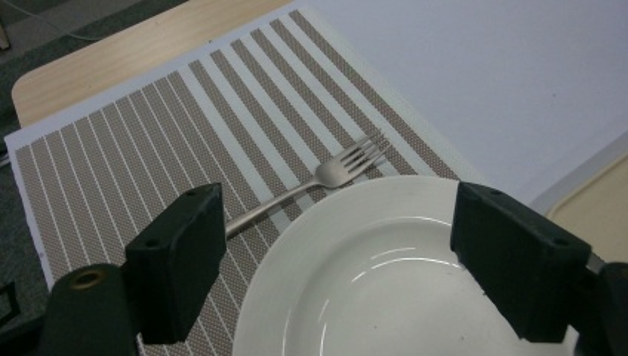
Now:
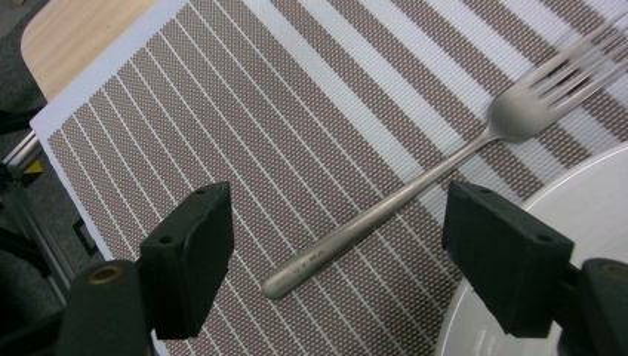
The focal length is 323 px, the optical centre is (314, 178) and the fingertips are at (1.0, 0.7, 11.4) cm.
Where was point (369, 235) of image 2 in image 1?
[234, 237]
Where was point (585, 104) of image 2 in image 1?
[367, 173]
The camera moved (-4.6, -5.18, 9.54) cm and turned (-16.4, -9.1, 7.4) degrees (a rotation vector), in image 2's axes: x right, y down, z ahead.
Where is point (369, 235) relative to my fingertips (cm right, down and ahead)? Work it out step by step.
Same point in image 1: (234, 237)
Lens distortion: small
With the camera's turn undone = (234, 237) rotated by (16.4, 9.1, -7.4) degrees = (290, 150)
Disparity in y = 150 - 235 = -85 px
Pixels from centre = 150 - 178 = -28 px
Depth = (focal length * move down - pixels from centre * move ahead) / disparity = (323 * (-5.18) - (-28) * 9.54) / (-85) = (-1673.14 - (-267.12)) / (-85) = -1406.02 / (-85) = 16.5 cm
Right of the camera = (x - centre x) * depth / focal length = (369 - 314) * 16.5 / 323 = 2.8 cm
Down from the camera = (y - centre y) * depth / focal length = (235 - 178) * 16.5 / 323 = 2.9 cm
From the fingertips = (right, down, depth) - fingertips = (2.8, 2.9, 16.5) - (1.0, 0.7, 11.4) = (1.8, 2.2, 5.1) cm
Between the fingers? no
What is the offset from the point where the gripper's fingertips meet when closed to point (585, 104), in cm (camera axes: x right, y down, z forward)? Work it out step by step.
Same point in image 1: (367, 173)
Lens distortion: small
With the camera's turn undone = (367, 173) rotated by (16.4, 9.1, -7.4) degrees = (418, 64)
Disparity in x = 418 - 585 = -167 px
Pixels from centre = 418 - 314 = 104 px
Depth = (focal length * move right - pixels from centre * move ahead) / disparity = (323 * (-4.6) - 104 * 9.54) / (-167) = (-1485.8 - 992.16) / (-167) = -2477.96 / (-167) = 14.8 cm
Right of the camera ≈ 12.6 cm
Down from the camera ≈ -3.4 cm
From the fingertips = (right, down, depth) - fingertips = (12.6, -3.4, 14.8) - (1.0, 0.7, 11.4) = (11.6, -4.1, 3.4) cm
Between the fingers? no
